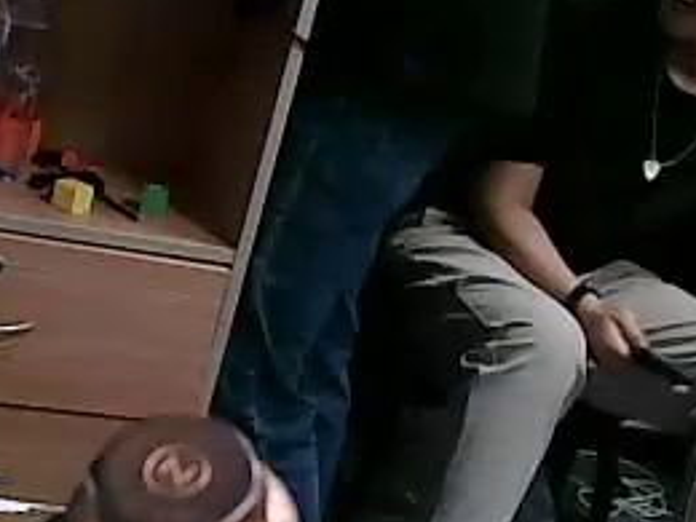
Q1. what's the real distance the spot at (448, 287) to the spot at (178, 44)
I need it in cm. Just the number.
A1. 47.1

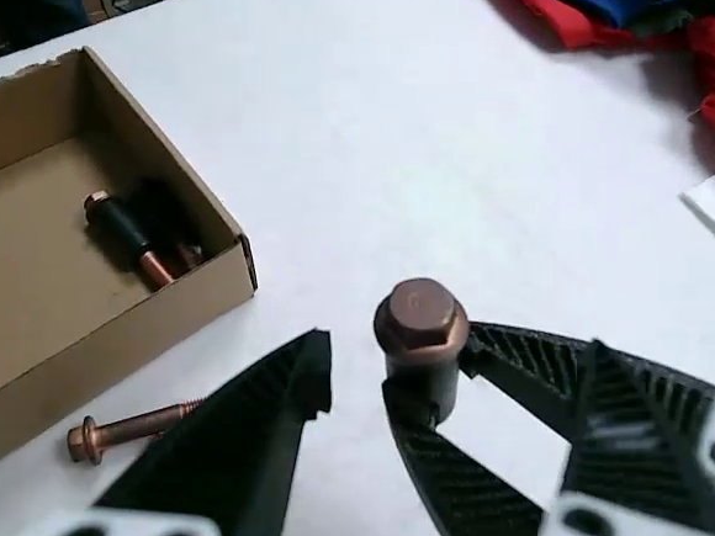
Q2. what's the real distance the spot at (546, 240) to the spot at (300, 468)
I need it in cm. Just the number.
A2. 18.2

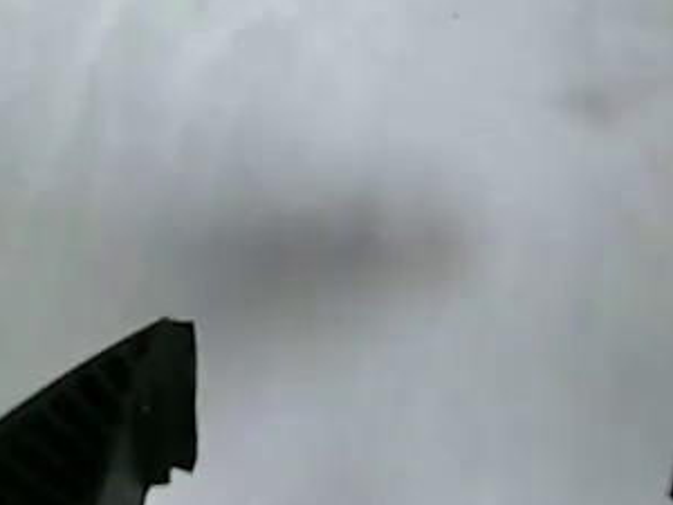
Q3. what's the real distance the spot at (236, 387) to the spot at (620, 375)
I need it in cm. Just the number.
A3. 6.1

